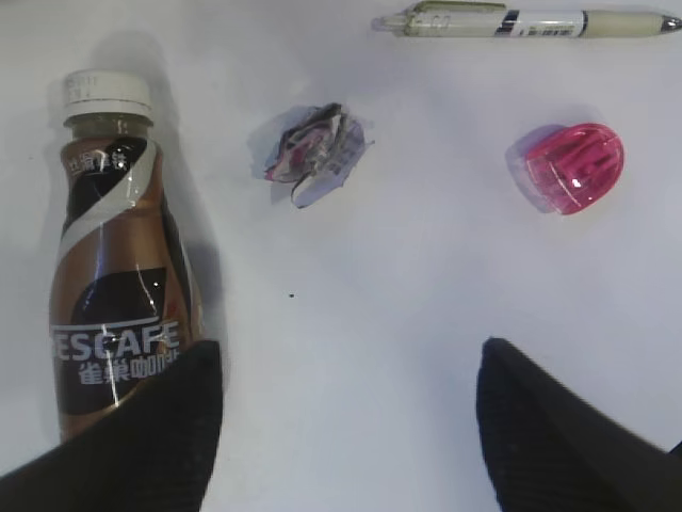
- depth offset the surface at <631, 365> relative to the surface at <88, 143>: 3 in
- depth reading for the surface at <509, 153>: 10 in
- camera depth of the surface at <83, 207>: 8 in
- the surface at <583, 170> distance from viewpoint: 10 in
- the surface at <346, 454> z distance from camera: 10 in
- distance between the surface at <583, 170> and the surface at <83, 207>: 9 in
